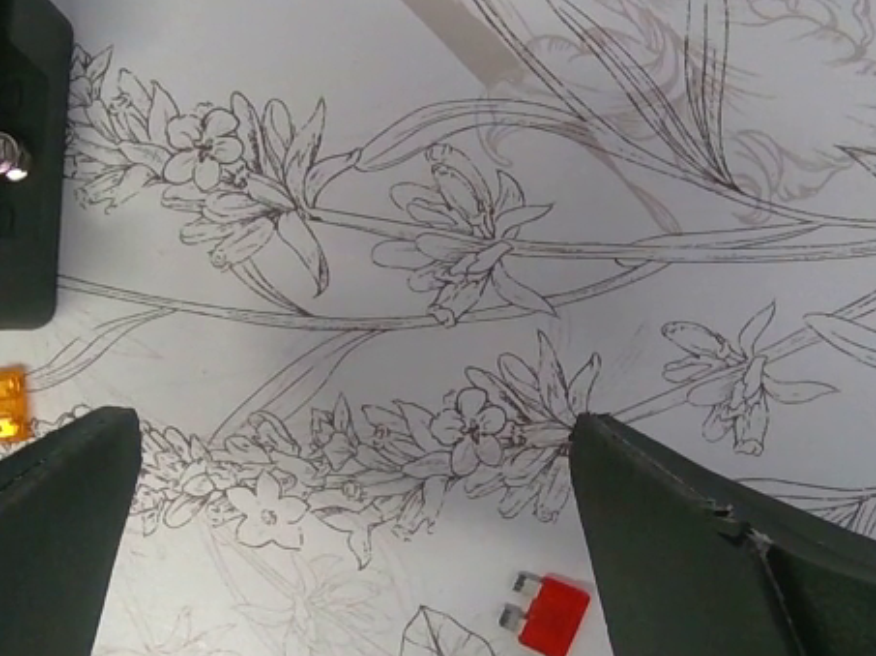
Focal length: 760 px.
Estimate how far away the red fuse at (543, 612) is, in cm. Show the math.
Actual size ≈ 1.9 cm
Edges: (529, 647), (558, 577)
Size in the image = √((558 − 529)² + (647 − 577)²) = 76 px
Depth = focal length × actual size / size in the image = 760 × 1.9 / 76 = 19.0 cm
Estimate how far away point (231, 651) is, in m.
0.198
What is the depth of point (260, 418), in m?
0.198
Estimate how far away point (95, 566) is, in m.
0.126
